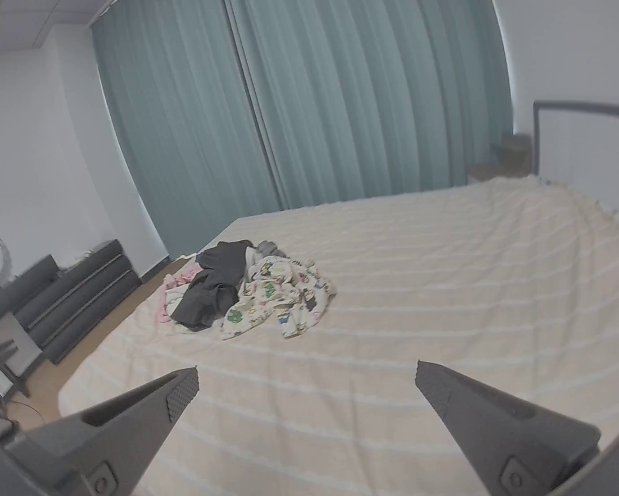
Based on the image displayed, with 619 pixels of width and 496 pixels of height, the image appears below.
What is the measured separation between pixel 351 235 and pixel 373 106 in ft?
3.159

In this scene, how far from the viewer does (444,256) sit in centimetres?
66.2

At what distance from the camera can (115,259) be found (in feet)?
6.045

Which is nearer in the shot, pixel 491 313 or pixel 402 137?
pixel 491 313

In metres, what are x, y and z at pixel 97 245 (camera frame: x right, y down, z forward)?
(-2.134, -0.030, 1.823)

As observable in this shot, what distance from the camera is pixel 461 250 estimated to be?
2.178ft

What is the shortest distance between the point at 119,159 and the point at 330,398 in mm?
2734

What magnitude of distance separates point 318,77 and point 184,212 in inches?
66.57

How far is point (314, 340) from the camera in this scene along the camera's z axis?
0.512 m

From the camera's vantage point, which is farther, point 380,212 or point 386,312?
point 380,212

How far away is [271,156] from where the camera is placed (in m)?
1.625

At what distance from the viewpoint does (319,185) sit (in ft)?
5.512

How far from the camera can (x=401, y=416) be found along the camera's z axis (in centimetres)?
31.0

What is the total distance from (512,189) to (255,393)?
1.229 meters

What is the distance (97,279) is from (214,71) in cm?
202.9

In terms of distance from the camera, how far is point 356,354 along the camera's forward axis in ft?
1.468

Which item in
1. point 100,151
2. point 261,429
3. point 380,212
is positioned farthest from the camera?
point 100,151

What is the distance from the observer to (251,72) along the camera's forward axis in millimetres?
1349

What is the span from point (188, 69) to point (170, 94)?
275mm

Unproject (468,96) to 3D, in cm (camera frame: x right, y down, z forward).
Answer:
(104.9, -99.3, 118.6)

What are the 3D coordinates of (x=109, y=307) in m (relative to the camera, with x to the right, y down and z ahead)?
(-1.876, 0.553, 1.702)

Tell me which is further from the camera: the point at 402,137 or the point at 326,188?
the point at 326,188

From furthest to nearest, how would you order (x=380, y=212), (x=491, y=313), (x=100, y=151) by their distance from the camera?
(x=100, y=151)
(x=380, y=212)
(x=491, y=313)
